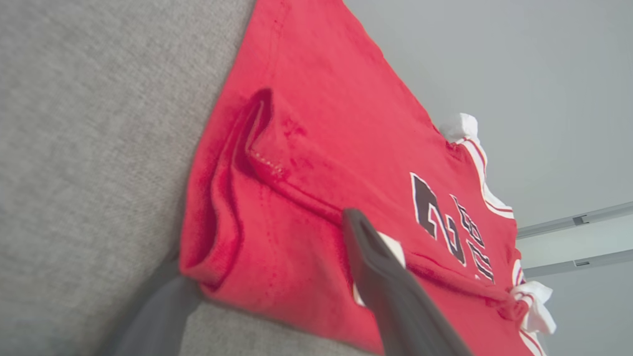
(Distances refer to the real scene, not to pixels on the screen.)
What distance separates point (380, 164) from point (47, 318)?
The distance of point (380, 164) from point (47, 318) is about 0.162 m.
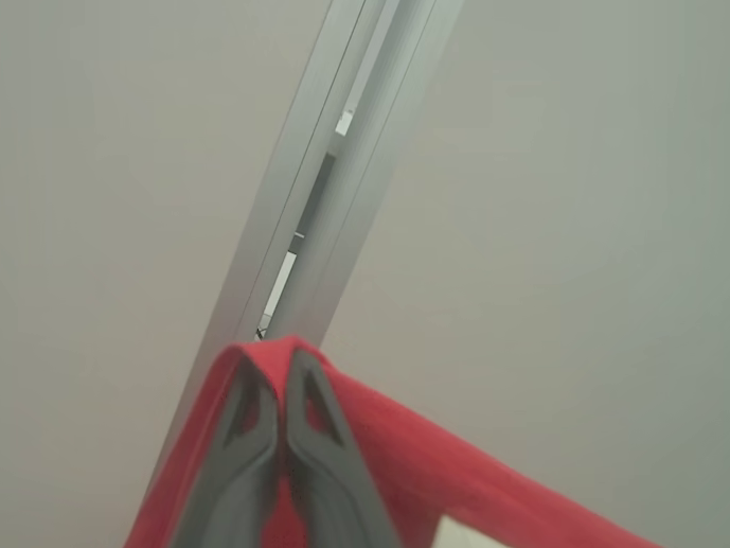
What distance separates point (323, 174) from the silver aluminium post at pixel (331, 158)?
The distance of point (323, 174) from the silver aluminium post at pixel (331, 158) is about 0.010 m.
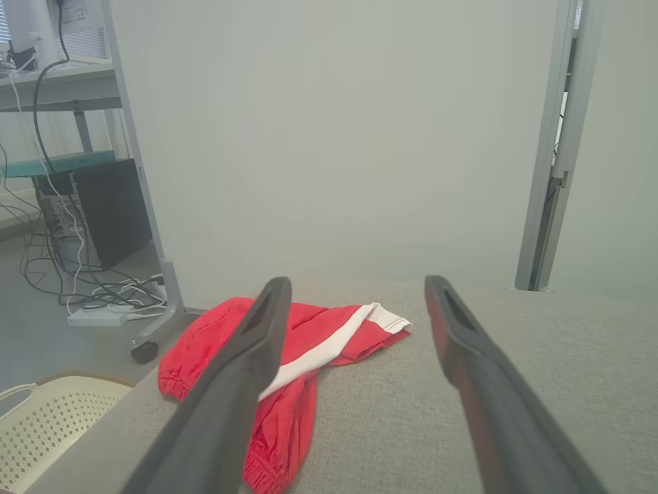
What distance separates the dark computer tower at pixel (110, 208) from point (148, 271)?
The distance of the dark computer tower at pixel (110, 208) from point (148, 271) is about 0.312 m.
